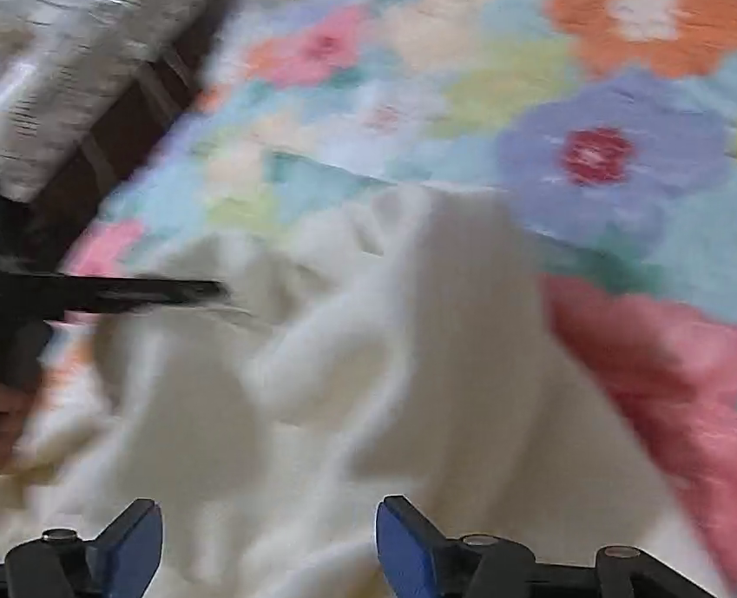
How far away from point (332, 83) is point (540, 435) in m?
0.489

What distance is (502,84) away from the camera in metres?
0.478

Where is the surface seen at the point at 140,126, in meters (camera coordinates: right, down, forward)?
(-0.470, -0.376, 1.279)

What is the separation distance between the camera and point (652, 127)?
35.7cm

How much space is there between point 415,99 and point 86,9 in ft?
3.306

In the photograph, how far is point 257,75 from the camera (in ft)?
2.541

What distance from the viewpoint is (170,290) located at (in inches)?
13.68

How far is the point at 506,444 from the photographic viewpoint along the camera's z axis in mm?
230

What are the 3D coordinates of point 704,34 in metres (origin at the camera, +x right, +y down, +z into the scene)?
(0.233, -0.182, 0.371)

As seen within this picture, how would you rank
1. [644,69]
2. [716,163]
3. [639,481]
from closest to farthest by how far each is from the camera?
[639,481]
[716,163]
[644,69]

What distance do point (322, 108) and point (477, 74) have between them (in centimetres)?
17.1

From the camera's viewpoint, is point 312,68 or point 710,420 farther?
point 312,68

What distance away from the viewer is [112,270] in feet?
2.097

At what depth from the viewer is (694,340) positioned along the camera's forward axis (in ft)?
0.809

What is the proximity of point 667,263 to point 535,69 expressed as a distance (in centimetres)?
22.7

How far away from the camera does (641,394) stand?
24.7 cm

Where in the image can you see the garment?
(359, 371)

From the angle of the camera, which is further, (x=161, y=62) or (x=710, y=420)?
(x=161, y=62)
